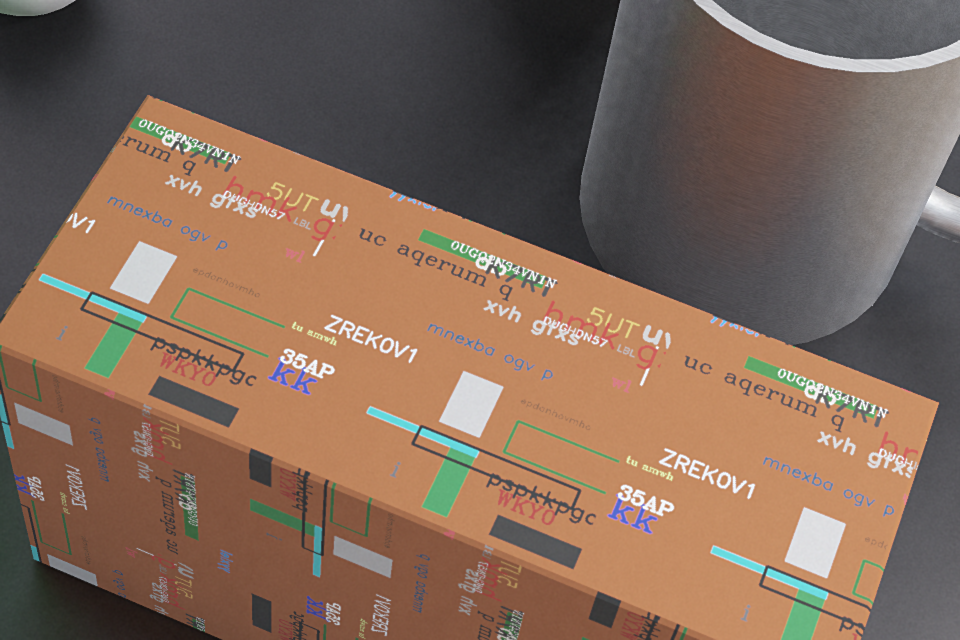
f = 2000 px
- the point at [558, 617] depth estimate: 341 mm
- the point at [668, 2] distance from lens: 392 mm
- sensor-to-point at [909, 51] distance: 459 mm
